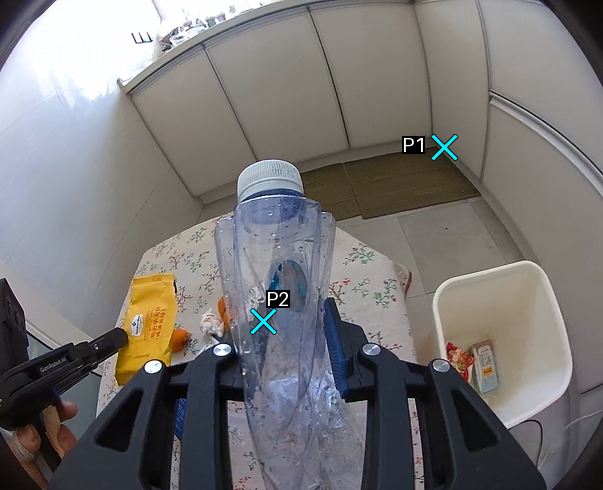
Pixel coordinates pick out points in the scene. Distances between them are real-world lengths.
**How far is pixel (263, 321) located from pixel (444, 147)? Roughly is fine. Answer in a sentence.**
A string stretched from pixel (263, 321) to pixel (444, 147) would measure 111 cm.

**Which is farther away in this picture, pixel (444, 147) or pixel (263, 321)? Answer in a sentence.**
Out of pixel (444, 147) and pixel (263, 321), the one further from the camera is pixel (444, 147).

